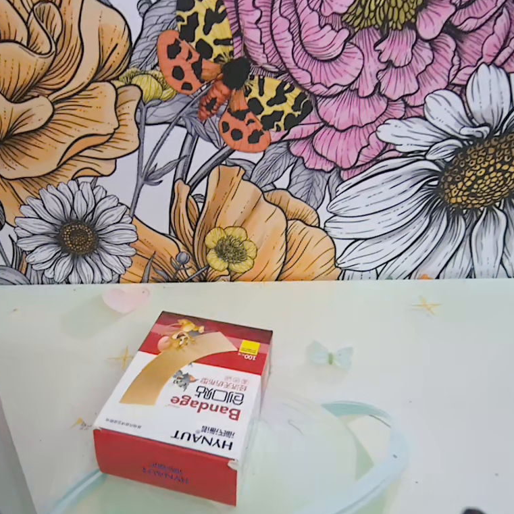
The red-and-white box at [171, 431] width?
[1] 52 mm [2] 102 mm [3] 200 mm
2
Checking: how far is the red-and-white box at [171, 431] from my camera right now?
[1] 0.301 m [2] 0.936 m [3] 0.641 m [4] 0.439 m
1
